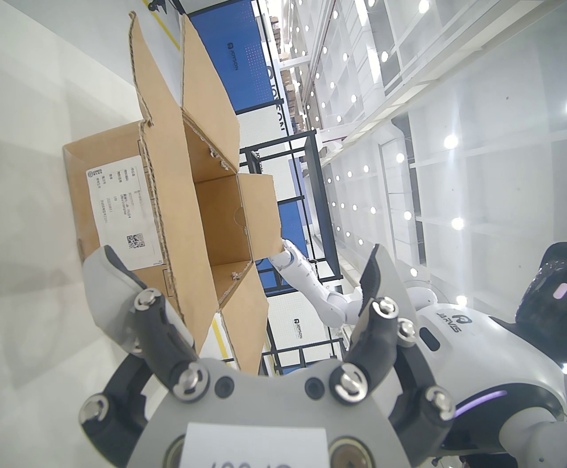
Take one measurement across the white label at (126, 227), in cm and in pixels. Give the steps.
Physical span: about 12.8 cm
Edges: (112, 162), (135, 269)
Span in pixels = sqrt((135 - 112)^2 + (269 - 162)^2) = 109 px
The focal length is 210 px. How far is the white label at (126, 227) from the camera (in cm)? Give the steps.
Distance = focal length * physical span / span in pixels = 210 * 12.8 / 109 = 24.7 cm
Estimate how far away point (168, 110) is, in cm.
16.1
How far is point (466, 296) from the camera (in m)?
4.041
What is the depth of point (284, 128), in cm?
306.6
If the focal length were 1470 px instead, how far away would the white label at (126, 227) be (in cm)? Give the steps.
Distance = focal length * physical span / span in pixels = 1470 * 12.8 / 109 = 172.6 cm
